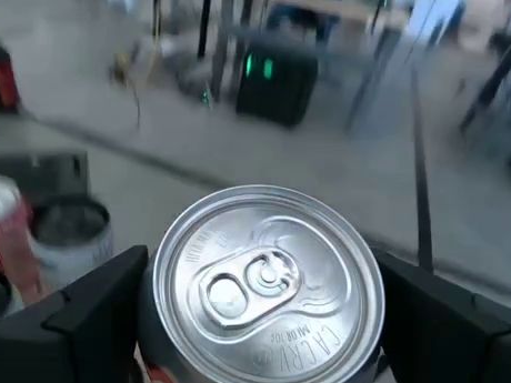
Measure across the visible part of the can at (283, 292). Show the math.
Real size: about 5.7 cm
Edges: (140, 292), (383, 292)
Size in the image = 383 - 140 = 243 px
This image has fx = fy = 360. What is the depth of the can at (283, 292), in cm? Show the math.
Distance from the camera = focal length * real size / size in the image = 360 * 5.7 / 243 = 8.4 cm
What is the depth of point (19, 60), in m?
2.98
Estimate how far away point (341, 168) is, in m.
2.40
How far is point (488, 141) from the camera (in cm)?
291.6
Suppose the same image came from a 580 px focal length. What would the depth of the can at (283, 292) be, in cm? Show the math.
Distance from the camera = focal length * real size / size in the image = 580 * 5.7 / 243 = 13.6 cm
